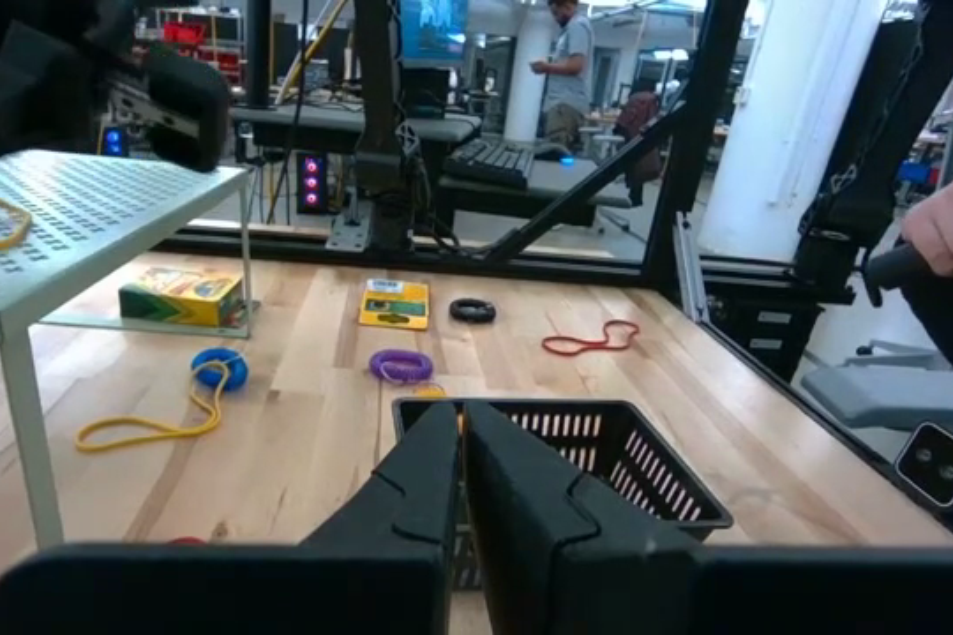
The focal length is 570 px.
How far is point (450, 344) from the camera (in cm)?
56.4
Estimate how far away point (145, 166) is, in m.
0.45
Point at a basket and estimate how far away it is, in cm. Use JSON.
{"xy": [602, 434], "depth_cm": 37.3}
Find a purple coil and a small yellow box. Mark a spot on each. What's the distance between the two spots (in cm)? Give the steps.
Purple coil: at (401, 367), depth ≈ 49.9 cm
Small yellow box: at (175, 297), depth ≈ 54.4 cm
Offset across the image ≈ 22.5 cm
Depth offset = 54.4 - 49.9 = 4.5 cm
Distance = √(offset across the image² + depth offset²) = √(22.5² + 4.5²) = 22.9 cm
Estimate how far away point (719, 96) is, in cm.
69.6
